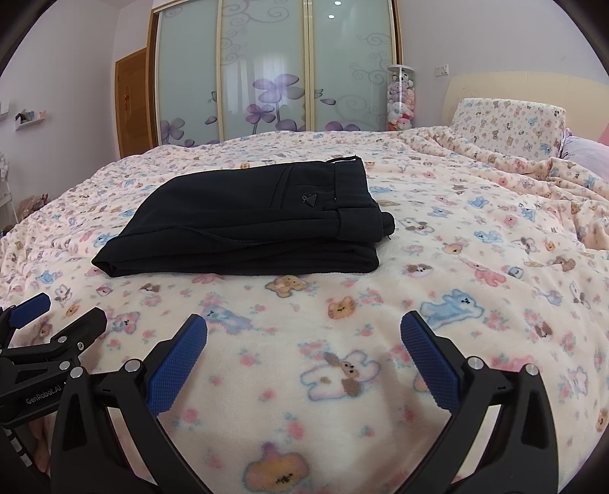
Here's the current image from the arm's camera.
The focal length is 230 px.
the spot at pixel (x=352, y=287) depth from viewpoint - 18 cm
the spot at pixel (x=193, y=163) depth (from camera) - 69 cm
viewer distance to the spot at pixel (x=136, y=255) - 20 cm
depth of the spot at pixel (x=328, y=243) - 20 cm
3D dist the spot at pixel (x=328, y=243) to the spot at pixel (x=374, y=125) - 225 cm
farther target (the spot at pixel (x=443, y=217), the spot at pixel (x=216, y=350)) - The spot at pixel (x=443, y=217)
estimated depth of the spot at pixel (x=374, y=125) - 199 cm
